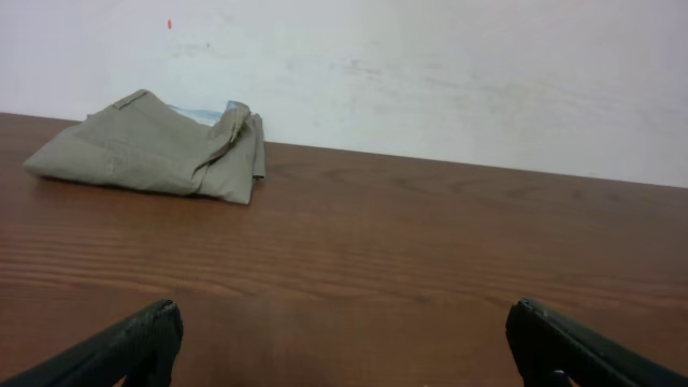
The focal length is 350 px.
- Depth of the pale wall @ (430, 74) from the viewer? Round it. Reply in plain English.
- The camera sees the pale wall @ (430, 74) at a depth of 57 cm.
- Measure how far the surface at (215, 86) and the pale wall @ (430, 74) are from each other. Round it. Reply in plain English.
- The distance from the surface at (215, 86) to the pale wall @ (430, 74) is 35 cm.
- what is distance of the surface at (177, 116) to the camera
Round it. Reply in plain English.
- From the lens, the surface at (177, 116) is about 47 cm away.
- The surface at (177, 116) to the surface at (282, 261), how far? Round it. Reply in plain English.
- distance from the surface at (177, 116) to the surface at (282, 261) is roughly 26 cm
- Quick one: depth of the surface at (215, 86)? Round it. Reply in plain English.
- From the lens, the surface at (215, 86) is about 56 cm away.
- depth from camera for the surface at (48, 191)
Round it. Reply in plain English.
- The depth at the surface at (48, 191) is 40 cm.
- The surface at (586, 283) is how far from the camera? Round it. Reply in plain English.
- From where the picture was taken, the surface at (586, 283) is about 41 cm away.
